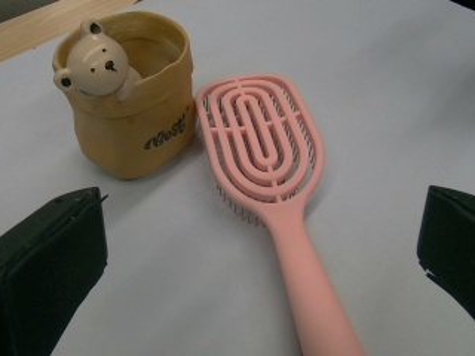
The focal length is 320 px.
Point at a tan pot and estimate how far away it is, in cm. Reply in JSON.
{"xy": [134, 131], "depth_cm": 18.8}
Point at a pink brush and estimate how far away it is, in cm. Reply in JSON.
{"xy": [260, 135], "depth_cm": 21.1}
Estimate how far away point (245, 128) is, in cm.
21.2
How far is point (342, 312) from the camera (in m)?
0.157
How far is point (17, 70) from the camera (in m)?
0.280
